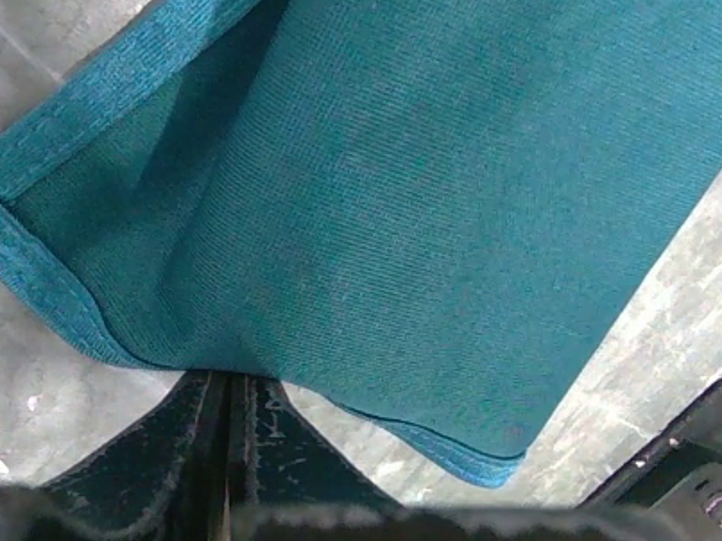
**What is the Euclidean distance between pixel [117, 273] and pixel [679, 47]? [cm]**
9.2 centimetres

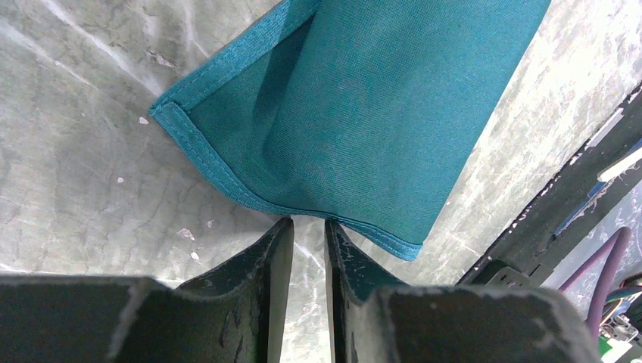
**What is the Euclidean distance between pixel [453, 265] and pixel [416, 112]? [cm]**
16.5 centimetres

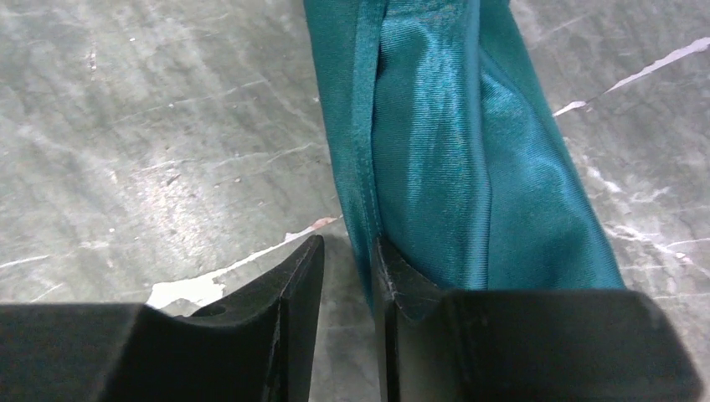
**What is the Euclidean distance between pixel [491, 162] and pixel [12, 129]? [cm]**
19.1 centimetres

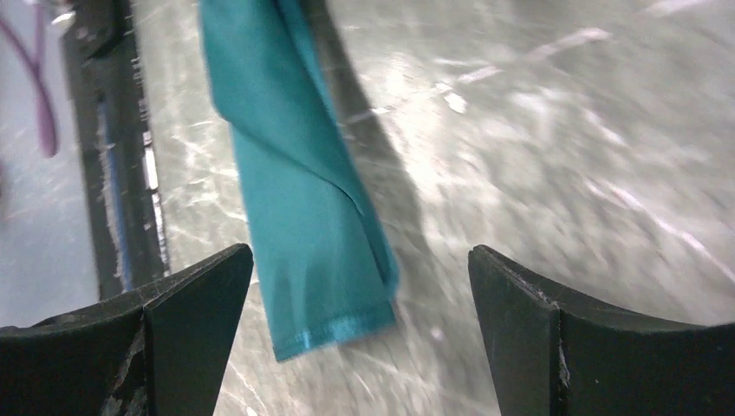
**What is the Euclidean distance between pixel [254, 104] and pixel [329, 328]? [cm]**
11.3 centimetres

